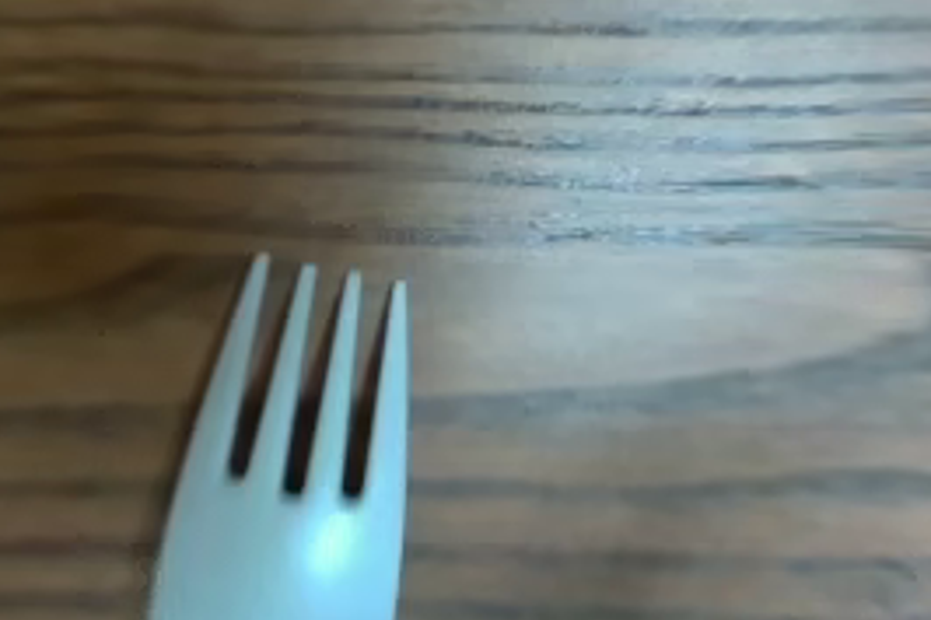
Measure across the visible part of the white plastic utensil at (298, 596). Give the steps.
Actual span ≈ 2.6 cm
Edge pixels: (160, 570), (394, 615)
Span in the image = √((394 - 160)² + (615 - 570)²) = 238 px
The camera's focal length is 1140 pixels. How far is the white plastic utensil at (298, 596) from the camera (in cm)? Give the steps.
Depth = focal length × actual span / span in the image = 1140 × 2.6 / 238 = 12.5 cm
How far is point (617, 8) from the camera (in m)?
0.127
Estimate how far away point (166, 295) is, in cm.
13.2
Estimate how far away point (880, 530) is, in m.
0.129
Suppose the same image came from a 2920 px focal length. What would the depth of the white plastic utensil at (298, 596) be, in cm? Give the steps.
Depth = focal length × actual span / span in the image = 2920 × 2.6 / 238 = 31.9 cm
